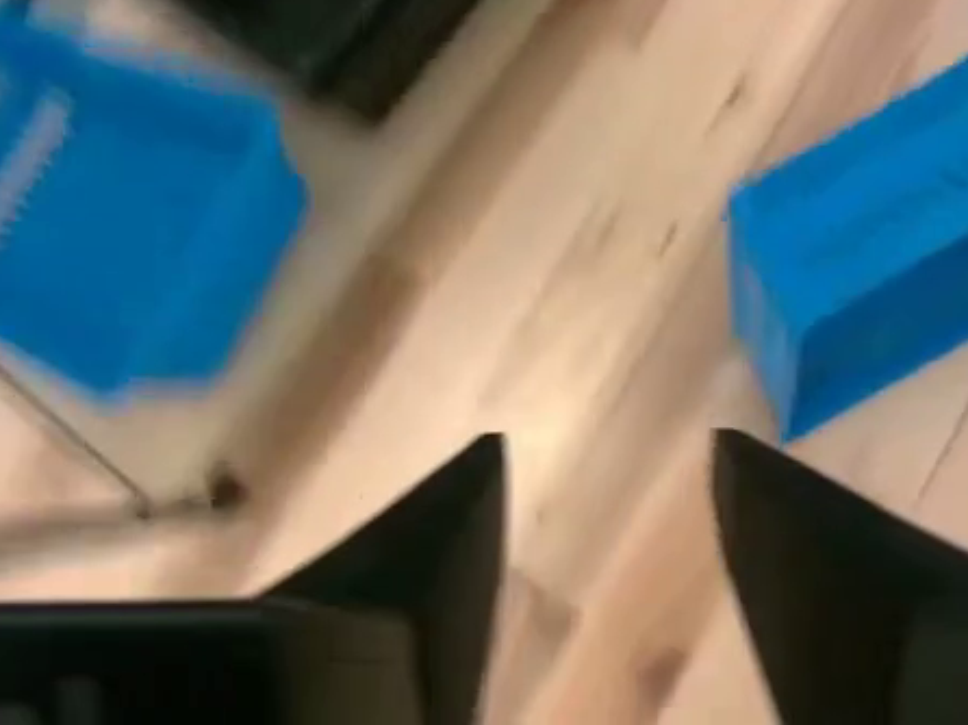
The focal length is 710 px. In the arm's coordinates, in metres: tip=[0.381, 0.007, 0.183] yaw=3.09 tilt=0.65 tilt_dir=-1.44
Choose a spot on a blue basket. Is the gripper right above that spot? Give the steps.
Blue basket: pixel (74, 211)
Spot straight below the gripper: (632, 517)
Offset right in the picture ≈ -0.227 m
Offset up in the picture ≈ 0.123 m
Picture right, in the arm's axes = (cos(yaw), sin(yaw)) = (cos(3.09), sin(3.09)) = (-0.999, 0.052)
Picture up, in the arm's axes = (-sin(yaw), cos(yaw)) = (-0.052, -0.999)
Move = offset right × picture right + offset up × picture up = -0.227 × (-0.999, 0.052) + 0.123 × (-0.052, -0.999) = (0.220, -0.135) m
Target = tip + move = (0.381, 0.007) + (0.220, -0.135) = (0.601, -0.128) m
Length of the move = √(0.220² + (-0.135)²) = 0.258 m
Lined up (within 0.02 m)? 0.258 ≥ 0.02, so no
